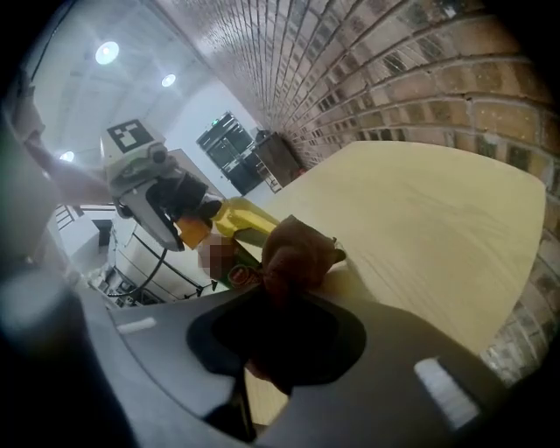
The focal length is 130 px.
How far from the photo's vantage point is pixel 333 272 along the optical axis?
16.0 centimetres

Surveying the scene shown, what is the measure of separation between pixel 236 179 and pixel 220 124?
2.303 m

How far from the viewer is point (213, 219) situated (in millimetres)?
154

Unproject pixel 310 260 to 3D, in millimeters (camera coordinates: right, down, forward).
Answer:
(24, 34, 103)

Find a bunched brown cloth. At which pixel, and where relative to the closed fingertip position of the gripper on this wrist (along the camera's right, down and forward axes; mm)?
[297, 253], offset (20, -26, -4)

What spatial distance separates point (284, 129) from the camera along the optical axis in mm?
1477

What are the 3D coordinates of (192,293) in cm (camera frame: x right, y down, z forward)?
(-148.2, 126.3, 182.1)

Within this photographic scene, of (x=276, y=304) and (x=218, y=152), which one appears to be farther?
(x=218, y=152)

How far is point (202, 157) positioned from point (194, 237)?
600.5 cm

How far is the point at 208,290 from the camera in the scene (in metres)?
1.669

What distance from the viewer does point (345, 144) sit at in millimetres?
582

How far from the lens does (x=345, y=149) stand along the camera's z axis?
0.475m

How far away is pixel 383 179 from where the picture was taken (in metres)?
0.222

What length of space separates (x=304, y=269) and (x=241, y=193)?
5.935m

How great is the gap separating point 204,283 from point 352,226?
223.2 centimetres

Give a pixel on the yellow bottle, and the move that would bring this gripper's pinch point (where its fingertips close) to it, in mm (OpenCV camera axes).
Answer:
[243, 220], offset (-37, -52, 49)

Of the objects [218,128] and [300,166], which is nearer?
[300,166]

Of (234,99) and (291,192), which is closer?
(291,192)

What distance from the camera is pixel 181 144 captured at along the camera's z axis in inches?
164.17
